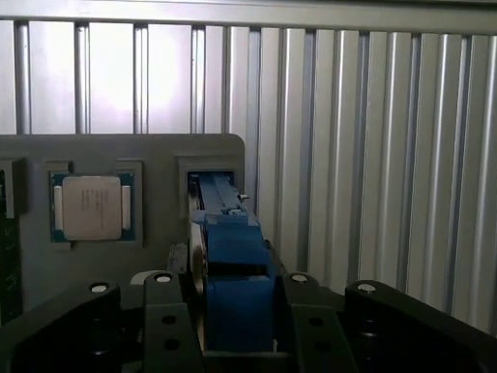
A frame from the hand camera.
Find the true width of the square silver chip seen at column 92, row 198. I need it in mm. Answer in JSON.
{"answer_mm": 36}
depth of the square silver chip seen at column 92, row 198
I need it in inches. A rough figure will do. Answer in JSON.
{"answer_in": 10}
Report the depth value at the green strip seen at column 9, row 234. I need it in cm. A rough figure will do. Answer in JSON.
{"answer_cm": 25}
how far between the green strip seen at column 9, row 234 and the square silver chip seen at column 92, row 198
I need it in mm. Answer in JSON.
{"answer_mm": 60}
